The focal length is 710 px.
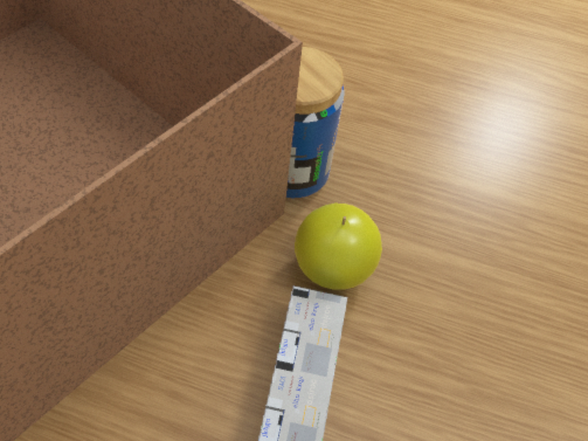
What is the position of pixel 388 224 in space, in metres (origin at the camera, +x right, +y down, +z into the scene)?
(0.093, 0.004, 0.701)

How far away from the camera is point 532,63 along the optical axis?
84.4cm

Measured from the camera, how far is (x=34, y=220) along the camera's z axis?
0.669m

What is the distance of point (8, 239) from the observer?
25.82 inches

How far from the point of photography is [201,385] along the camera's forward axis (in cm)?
59.4

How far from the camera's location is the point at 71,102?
2.484 ft

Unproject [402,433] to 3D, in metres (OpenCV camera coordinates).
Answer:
(0.089, 0.174, 0.585)

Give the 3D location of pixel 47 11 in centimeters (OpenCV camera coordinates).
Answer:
(-28.3, -24.0, 80.0)

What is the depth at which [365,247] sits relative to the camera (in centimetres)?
60.8

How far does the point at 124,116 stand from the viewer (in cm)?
75.1

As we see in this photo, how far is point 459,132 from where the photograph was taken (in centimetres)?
77.5

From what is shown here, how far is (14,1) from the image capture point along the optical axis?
786mm

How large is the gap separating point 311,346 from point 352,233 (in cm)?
10.2
